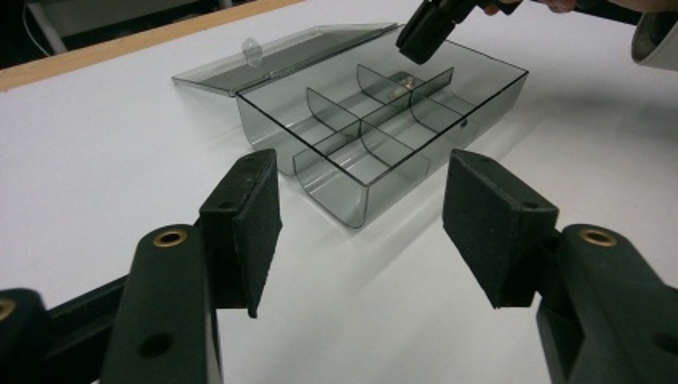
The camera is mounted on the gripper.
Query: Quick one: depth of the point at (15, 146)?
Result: Approximately 0.262 meters.
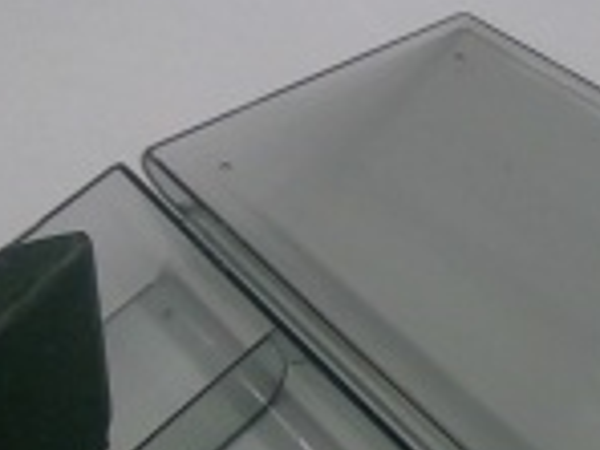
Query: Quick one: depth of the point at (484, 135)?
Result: Approximately 0.271 meters.
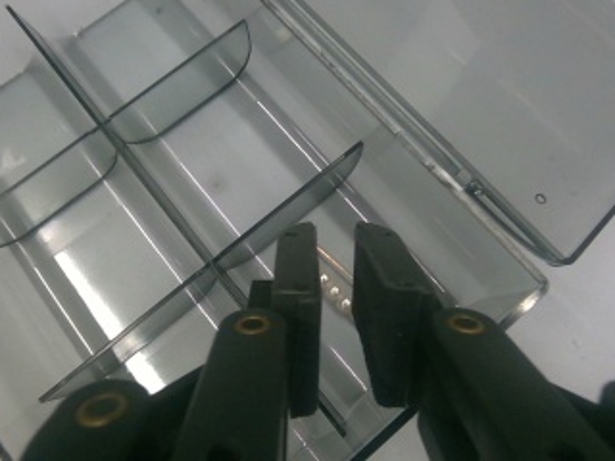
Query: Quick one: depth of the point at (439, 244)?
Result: Approximately 0.148 meters.
